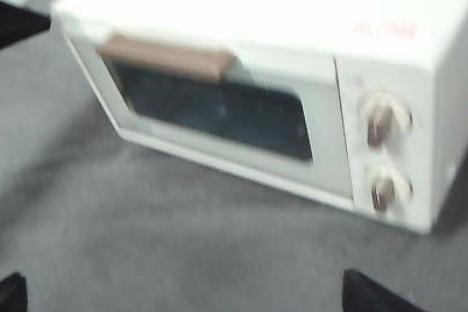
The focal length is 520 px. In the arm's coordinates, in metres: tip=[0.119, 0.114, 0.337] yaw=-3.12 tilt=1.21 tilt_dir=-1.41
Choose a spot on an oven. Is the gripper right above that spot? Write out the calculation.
Oven: pixel (326, 1)
Spot straight below the gripper: below the image
Gap right in the image ~ 0.072 m
Gap up in the image ~ 0.297 m
Image right, in the arm's axes = (cos(yaw), sin(yaw)) = (cos(-3.12), sin(-3.12)) = (-1.000, -0.022)
Image up, in the arm's axes = (-sin(yaw), cos(yaw)) = (0.022, -1.000)
Move = gap right * image right + gap up * image up = 0.072 * (-1.000, -0.022) + 0.297 * (0.022, -1.000) = (-0.065, -0.299) m
New position = tip + move = (0.119, 0.114) + (-0.065, -0.299) = (0.054, -0.185) m
Length of the move = sqrt((-0.065)**2 + (-0.299)**2) = 0.306 m
Lined up (within 0.02 m)? 0.306 >= 0.02, so no
